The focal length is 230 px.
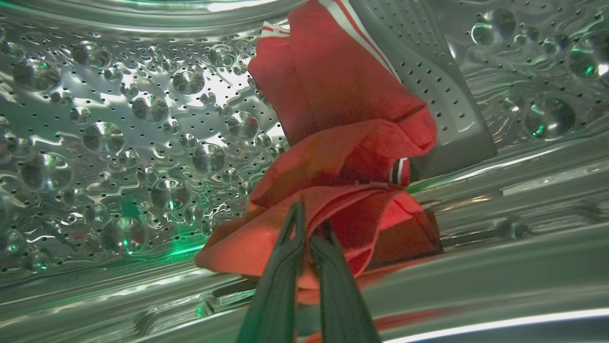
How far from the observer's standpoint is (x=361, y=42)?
169mm

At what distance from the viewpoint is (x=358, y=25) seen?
0.171m

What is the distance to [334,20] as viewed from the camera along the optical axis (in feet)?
0.572

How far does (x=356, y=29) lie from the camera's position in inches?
6.72

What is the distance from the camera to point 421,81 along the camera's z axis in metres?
0.170
